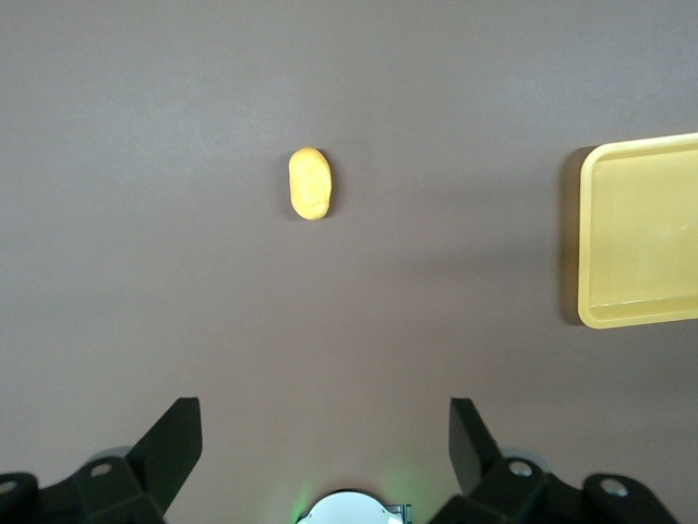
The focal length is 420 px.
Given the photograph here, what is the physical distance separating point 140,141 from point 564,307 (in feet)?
2.140

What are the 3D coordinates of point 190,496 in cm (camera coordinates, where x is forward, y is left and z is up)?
(72.3, 28.0, -39.6)

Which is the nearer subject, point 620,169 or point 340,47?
point 340,47

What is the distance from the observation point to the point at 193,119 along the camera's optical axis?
56.6 cm

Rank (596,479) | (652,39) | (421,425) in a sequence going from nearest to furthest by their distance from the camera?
(596,479) < (652,39) < (421,425)

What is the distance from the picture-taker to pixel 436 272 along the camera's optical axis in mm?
616

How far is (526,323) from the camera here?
25.04 inches

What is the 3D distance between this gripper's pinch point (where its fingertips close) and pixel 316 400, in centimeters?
53.0

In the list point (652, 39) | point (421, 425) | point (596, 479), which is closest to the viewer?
point (596, 479)

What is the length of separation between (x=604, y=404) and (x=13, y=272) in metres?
0.932

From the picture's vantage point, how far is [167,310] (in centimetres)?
63.7

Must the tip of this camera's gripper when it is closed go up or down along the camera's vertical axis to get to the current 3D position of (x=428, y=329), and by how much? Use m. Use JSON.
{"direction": "down", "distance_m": 0.032}

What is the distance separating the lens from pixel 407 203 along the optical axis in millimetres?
592

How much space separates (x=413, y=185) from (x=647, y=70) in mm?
333

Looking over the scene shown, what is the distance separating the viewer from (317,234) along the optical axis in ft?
1.983

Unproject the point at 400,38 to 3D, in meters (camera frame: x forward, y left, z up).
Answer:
(0.539, -0.062, 0.292)

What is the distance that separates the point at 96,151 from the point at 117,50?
0.135 metres

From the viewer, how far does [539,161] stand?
22.65 inches

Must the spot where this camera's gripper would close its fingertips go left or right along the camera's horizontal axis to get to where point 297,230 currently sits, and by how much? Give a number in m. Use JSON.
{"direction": "left", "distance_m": 0.068}

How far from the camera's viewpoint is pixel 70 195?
595 mm

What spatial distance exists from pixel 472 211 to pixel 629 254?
24.1 centimetres

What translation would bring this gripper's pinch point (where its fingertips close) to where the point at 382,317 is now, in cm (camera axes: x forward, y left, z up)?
(47.0, -5.5, -1.3)

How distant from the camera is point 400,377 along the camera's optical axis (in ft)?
2.162

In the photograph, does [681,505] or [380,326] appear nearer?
[380,326]

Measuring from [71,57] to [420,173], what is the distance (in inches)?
19.08

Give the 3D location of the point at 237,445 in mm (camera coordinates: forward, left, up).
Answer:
(696, 190, -296)
